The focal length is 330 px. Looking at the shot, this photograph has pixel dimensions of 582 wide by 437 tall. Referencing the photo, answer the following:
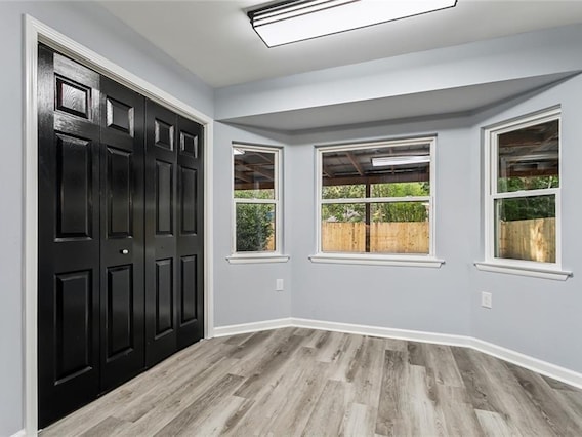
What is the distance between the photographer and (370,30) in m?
2.43

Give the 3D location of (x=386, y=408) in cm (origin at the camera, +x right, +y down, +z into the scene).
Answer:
(60, 119, 206)

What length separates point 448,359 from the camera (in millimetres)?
2862

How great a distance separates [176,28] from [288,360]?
2.76 meters

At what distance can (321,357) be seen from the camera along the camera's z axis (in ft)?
9.40

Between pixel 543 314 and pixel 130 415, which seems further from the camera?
pixel 543 314

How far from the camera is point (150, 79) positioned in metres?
2.54

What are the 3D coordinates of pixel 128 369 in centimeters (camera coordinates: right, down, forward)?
(-119, 111, 233)

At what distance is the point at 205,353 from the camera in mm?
2892

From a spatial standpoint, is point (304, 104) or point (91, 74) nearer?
point (91, 74)

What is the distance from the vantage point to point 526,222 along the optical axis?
2.89m

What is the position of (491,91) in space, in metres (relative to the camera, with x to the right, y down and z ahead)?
(1.64, -1.04, 2.73)

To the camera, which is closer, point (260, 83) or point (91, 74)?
point (91, 74)

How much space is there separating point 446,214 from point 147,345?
298cm

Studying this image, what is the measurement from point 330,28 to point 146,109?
4.98ft

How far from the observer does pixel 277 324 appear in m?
3.67

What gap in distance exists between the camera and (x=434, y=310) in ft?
10.8

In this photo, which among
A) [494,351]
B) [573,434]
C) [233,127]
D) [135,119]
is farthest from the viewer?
[233,127]

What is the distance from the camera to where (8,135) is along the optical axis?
158 cm

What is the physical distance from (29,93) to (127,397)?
192cm

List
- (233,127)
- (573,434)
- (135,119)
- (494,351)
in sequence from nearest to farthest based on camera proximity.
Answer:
(573,434) → (135,119) → (494,351) → (233,127)

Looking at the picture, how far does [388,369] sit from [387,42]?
8.51ft

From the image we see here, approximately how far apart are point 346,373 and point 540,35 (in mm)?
2906
